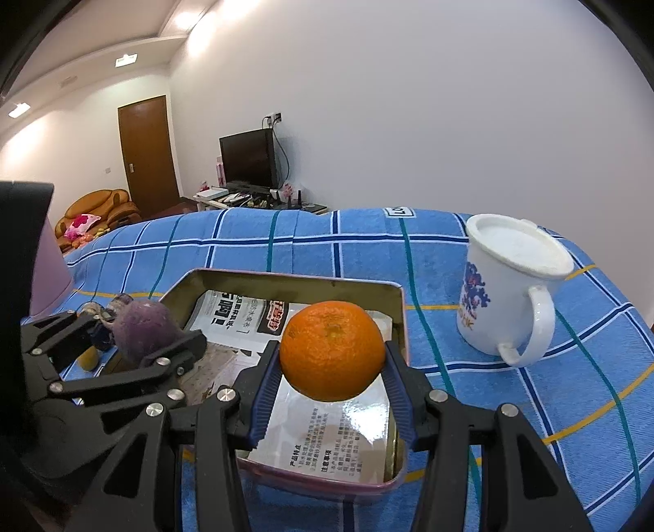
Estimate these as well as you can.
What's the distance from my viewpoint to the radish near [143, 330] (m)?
0.11 m
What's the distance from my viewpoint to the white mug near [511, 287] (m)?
0.14 m
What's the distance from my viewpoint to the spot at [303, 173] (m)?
1.57 m
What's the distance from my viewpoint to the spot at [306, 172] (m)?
1.56 m
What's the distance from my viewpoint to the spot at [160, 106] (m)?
2.67 m
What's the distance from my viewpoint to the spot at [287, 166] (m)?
1.65 m
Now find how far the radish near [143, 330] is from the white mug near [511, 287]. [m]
0.23 m
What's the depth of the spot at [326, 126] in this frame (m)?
1.28 m
